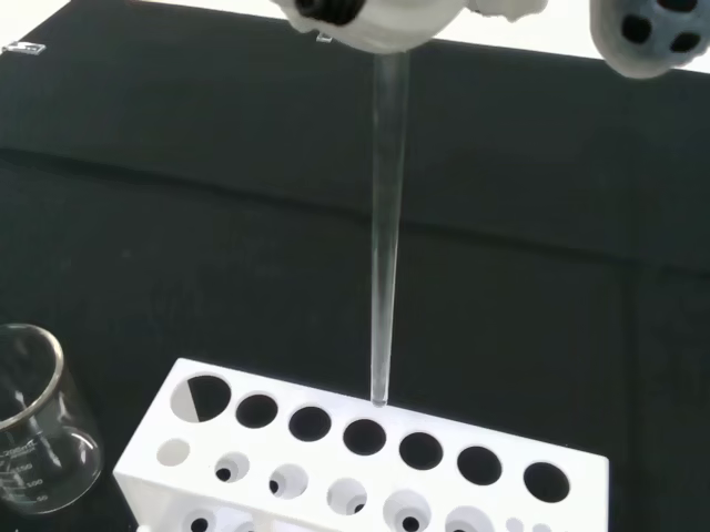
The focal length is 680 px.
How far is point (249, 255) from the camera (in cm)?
56.0
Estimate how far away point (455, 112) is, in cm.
71.1
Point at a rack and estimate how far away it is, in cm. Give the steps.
Position in the image: (365, 454)
Opposite edges: (128, 445), (556, 445)
Size in pixels = 556 − 128 = 428 px
Real size ≈ 21.2 cm
Distance = focal length × real size ÷ size in pixels = 680 × 21.2 ÷ 428 = 33.7 cm
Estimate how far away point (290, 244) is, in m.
0.570
